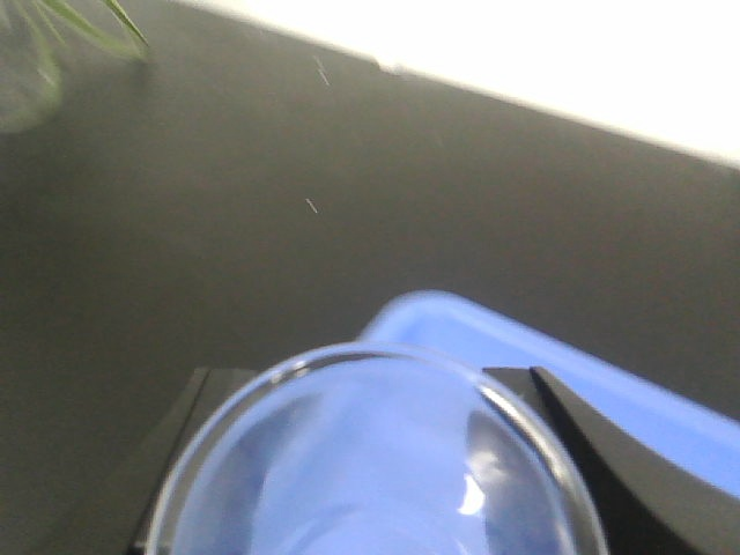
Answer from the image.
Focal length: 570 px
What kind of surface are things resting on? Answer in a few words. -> A dark, flat tabletop
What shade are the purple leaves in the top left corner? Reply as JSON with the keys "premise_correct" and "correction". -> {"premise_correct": false, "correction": "The leaves in the top left corner are green, not purple."}
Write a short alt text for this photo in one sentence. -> A shiny, round, glassy object sits between dark gripper fingers, with a blue tray behind it and some green leaves in the corner.
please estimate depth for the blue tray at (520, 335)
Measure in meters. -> 0.339
